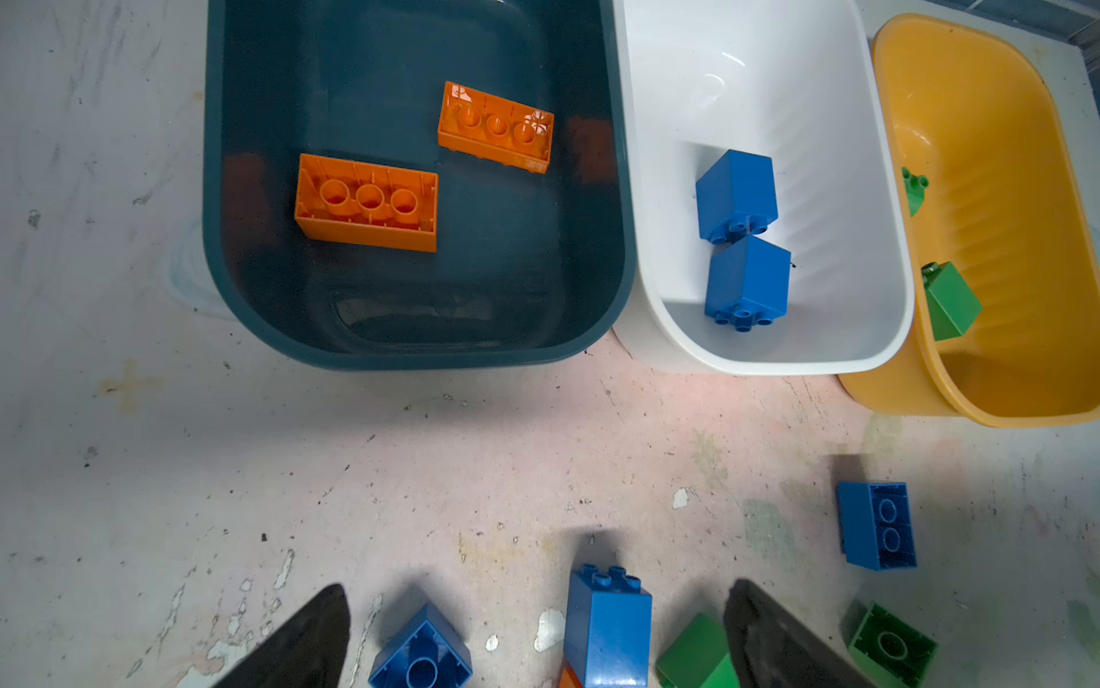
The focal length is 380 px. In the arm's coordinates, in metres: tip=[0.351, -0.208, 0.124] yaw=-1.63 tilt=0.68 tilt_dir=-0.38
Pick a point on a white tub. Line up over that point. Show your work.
White tub: at (832, 118)
Going straight down, the gripper lands at: (478, 514)
Gap right in the image ≈ 0.209 m
Gap up in the image ≈ 0.220 m
Image right, in the arm's axes = (cos(yaw), sin(yaw)) = (cos(-1.63), sin(-1.63)) = (-0.059, -0.998)
Image up, in the arm's axes = (-sin(yaw), cos(yaw)) = (0.998, -0.059)
Move = gap right · image right + gap up · image up = 0.209 · (-0.059, -0.998) + 0.220 · (0.998, -0.059) = (0.207, -0.222) m
New position = tip + move = (0.351, -0.208) + (0.207, -0.222) = (0.558, -0.430) m
Distance to move = √(0.207² + (-0.222)²) = 0.304 m
Already lined up (within 0.02 m)? 0.304 ≥ 0.02, so no
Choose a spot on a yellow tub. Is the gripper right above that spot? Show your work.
Yellow tub: at (981, 118)
Going straight down, the gripper lands at: (478, 514)
Gap right in the image ≈ 0.359 m
Gap up in the image ≈ 0.254 m
Image right, in the arm's axes = (cos(yaw), sin(yaw)) = (cos(-1.63), sin(-1.63)) = (-0.059, -0.998)
Image up, in the arm's axes = (-sin(yaw), cos(yaw)) = (0.998, -0.059)
Move = gap right · image right + gap up · image up = 0.359 · (-0.059, -0.998) + 0.254 · (0.998, -0.059) = (0.232, -0.373) m
New position = tip + move = (0.351, -0.208) + (0.232, -0.373) = (0.583, -0.581) m
Distance to move = √(0.232² + (-0.373)²) = 0.439 m
Lined up (within 0.02 m)? 0.439 ≥ 0.02, so no
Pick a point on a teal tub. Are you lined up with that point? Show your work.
Teal tub: at (210, 179)
Going straight down, the gripper lands at: (478, 514)
Gap right in the image ≈ -0.103 m
Gap up in the image ≈ 0.119 m
Image right, in the arm's axes = (cos(yaw), sin(yaw)) = (cos(-1.63), sin(-1.63)) = (-0.059, -0.998)
Image up, in the arm's axes = (-sin(yaw), cos(yaw)) = (0.998, -0.059)
Move = gap right · image right + gap up · image up = -0.103 · (-0.059, -0.998) + 0.119 · (0.998, -0.059) = (0.125, 0.096) m
New position = tip + move = (0.351, -0.208) + (0.125, 0.096) = (0.476, -0.112) m
Distance to move = √(0.125² + 0.096²) = 0.158 m
Lined up (within 0.02 m)? 0.158 ≥ 0.02, so no
